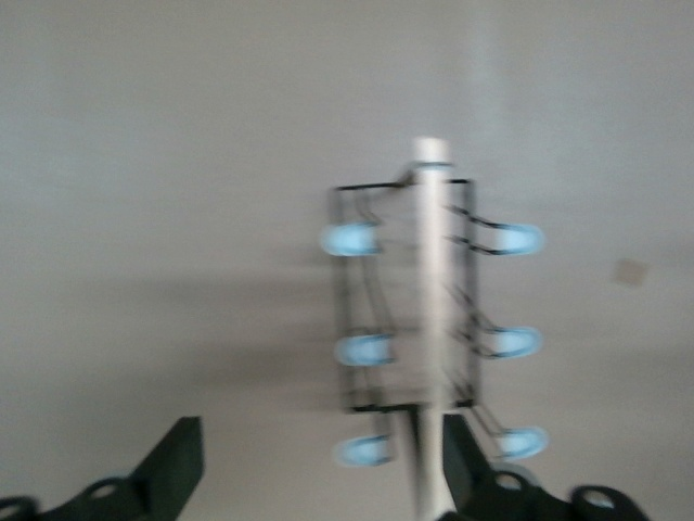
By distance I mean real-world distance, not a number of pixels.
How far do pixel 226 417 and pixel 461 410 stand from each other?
0.24 meters

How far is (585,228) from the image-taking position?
403 millimetres

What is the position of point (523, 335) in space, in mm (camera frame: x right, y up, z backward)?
(172, -70, -416)

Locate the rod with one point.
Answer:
(431, 327)

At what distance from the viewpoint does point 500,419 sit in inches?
16.93

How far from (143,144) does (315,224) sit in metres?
0.18

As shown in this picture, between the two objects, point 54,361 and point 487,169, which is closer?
point 487,169

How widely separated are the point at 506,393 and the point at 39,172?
51.9 centimetres

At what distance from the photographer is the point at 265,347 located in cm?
42.8

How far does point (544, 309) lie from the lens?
415mm

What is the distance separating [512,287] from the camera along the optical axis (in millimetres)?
413

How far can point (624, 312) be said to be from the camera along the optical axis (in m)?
0.41

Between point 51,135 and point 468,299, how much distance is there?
441mm

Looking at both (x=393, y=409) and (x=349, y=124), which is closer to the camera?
(x=349, y=124)

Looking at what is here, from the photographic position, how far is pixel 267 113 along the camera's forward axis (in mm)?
400

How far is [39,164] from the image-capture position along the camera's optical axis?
412mm

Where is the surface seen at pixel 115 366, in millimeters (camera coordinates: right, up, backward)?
(-245, -106, -436)
